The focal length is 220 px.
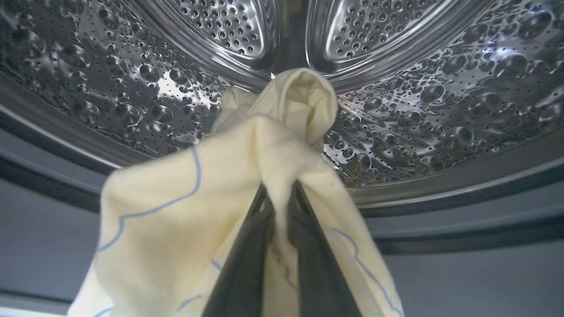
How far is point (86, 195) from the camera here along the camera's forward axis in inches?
4.96

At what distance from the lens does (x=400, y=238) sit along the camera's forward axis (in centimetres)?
12.8

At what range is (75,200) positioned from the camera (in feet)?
0.397

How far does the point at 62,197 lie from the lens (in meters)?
0.116

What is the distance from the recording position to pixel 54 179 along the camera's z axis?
0.380 feet

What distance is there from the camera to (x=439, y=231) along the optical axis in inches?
4.61

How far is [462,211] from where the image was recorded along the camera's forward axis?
111 mm

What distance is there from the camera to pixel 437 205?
120 millimetres
